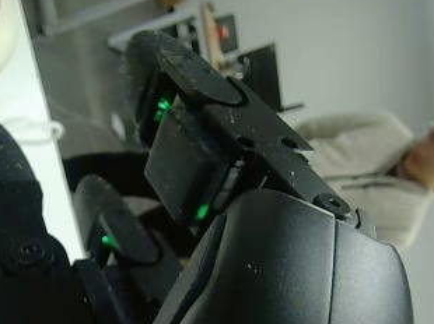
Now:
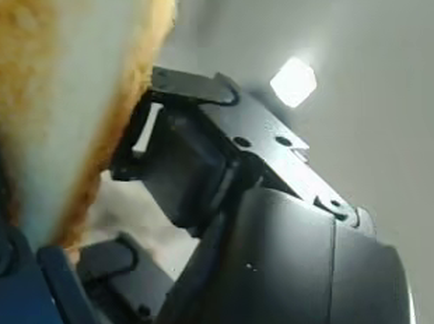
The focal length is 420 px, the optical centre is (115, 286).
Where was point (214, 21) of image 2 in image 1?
out of view
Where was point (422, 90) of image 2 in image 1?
out of view
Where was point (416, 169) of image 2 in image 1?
out of view
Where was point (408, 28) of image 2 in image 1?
out of view
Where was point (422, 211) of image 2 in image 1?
out of view
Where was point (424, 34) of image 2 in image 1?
out of view
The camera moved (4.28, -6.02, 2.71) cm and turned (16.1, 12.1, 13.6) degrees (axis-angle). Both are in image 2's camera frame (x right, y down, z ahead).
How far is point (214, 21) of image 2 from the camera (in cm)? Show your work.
Same point in image 1: out of view, so can't triangulate
Depth by eye ≈ 425.9 cm
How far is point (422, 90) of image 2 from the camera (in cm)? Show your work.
Same point in image 1: out of view, so can't triangulate
Depth by eye ≈ 245.0 cm
